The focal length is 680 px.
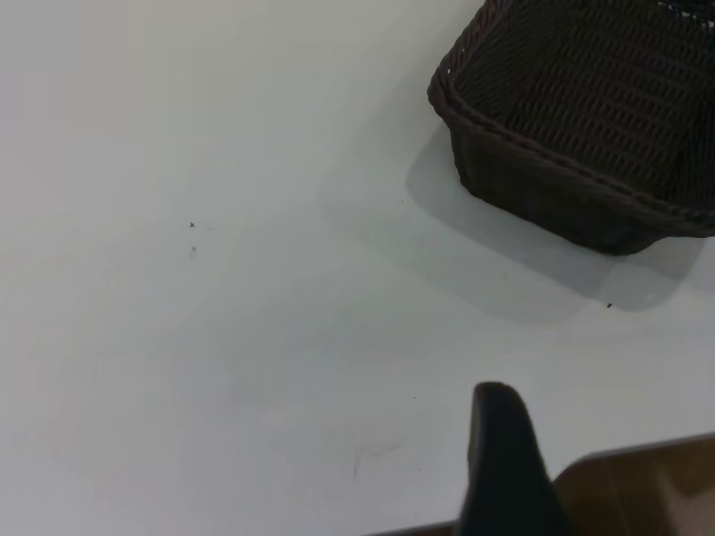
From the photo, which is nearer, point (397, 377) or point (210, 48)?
point (397, 377)

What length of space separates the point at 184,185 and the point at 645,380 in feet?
1.136

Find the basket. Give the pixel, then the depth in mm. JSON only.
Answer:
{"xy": [581, 123], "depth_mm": 508}

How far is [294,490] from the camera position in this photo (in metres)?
0.412

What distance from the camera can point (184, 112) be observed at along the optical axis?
54.2 centimetres

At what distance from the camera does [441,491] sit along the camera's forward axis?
40.9cm

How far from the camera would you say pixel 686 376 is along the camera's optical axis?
1.425ft

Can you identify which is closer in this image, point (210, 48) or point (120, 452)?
point (120, 452)

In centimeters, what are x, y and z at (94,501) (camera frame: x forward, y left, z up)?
(41.4, 16.2, -13.5)

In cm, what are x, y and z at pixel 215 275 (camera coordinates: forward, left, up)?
(47.7, 10.5, 0.1)

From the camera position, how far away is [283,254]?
0.483 m

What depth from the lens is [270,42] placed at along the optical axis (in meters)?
0.570

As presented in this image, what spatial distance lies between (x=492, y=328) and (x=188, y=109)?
0.959ft

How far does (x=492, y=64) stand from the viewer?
1.518ft

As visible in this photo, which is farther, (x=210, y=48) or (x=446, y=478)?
(x=210, y=48)

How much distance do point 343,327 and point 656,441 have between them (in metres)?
0.205

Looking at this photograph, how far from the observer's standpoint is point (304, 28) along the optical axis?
1.887ft

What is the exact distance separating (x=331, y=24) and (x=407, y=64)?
0.253 feet
